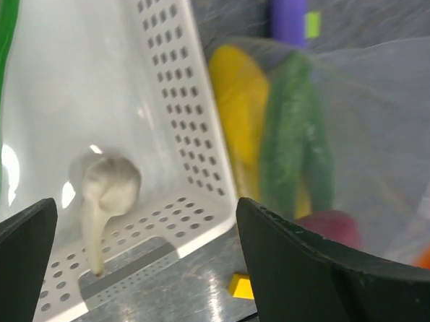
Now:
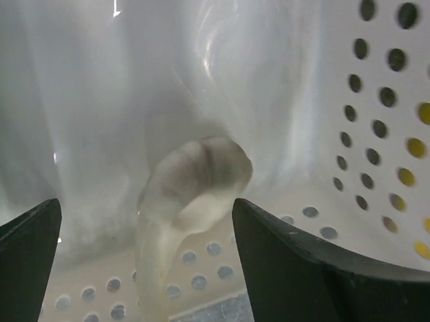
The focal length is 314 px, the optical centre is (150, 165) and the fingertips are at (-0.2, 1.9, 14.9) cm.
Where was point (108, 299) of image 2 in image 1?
[68, 262]
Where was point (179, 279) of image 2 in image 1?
[110, 243]
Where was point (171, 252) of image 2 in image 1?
[102, 223]
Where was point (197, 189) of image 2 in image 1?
[111, 184]
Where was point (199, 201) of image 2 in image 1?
[113, 191]
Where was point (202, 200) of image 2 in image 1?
[115, 191]
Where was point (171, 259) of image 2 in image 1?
[102, 227]
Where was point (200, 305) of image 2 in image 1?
[121, 251]
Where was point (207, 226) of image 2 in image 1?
[123, 211]
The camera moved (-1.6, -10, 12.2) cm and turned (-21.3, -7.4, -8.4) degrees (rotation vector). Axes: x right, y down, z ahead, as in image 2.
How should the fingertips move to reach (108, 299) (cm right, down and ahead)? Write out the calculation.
Same point in image 1: (68, 262)
Lens distortion: small
Without the rotation = (68, 262) rotated by (21.3, 7.4, 8.4) degrees = (108, 132)
Disparity in y = 132 - 299 = -167 px
Pixels from centre = 132 - 165 = -33 px
Depth = (focal length × move down - pixels from centre × move ahead) / disparity = (314 × (-10) - (-33) × 12.2) / (-167) = (-3140 - (-402.6)) / (-167) = -2737.4 / (-167) = 16.4 cm
Right of the camera = (x - centre x) × depth / focal length = (108 - 150) × 16.4 / 314 = -2.2 cm
Down from the camera = (y - centre y) × depth / focal length = (299 - 165) × 16.4 / 314 = 7.0 cm
From the fingertips = (right, down, depth) - fingertips = (-2.2, 7.0, 16.4) - (-0.2, 1.9, 14.9) = (-2.0, 5.1, 1.5) cm
Would closing now pinch that exact spot? no
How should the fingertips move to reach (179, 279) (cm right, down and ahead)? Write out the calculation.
Same point in image 1: (110, 243)
Lens distortion: small
Without the rotation = (110, 243) rotated by (21.3, 7.4, 8.4) degrees = (149, 121)
Disparity in y = 121 - 279 = -158 px
Pixels from centre = 121 - 165 = -44 px
Depth = (focal length × move down - pixels from centre × move ahead) / disparity = (314 × (-10) - (-44) × 12.2) / (-158) = (-3140 - (-536.8)) / (-158) = -2603.2 / (-158) = 16.5 cm
Right of the camera = (x - centre x) × depth / focal length = (179 - 150) × 16.5 / 314 = 1.5 cm
Down from the camera = (y - centre y) × depth / focal length = (279 - 165) × 16.5 / 314 = 6.0 cm
From the fingertips = (right, down, depth) - fingertips = (1.5, 6.0, 16.5) - (-0.2, 1.9, 14.9) = (1.7, 4.1, 1.6) cm
Would closing now pinch that exact spot? no
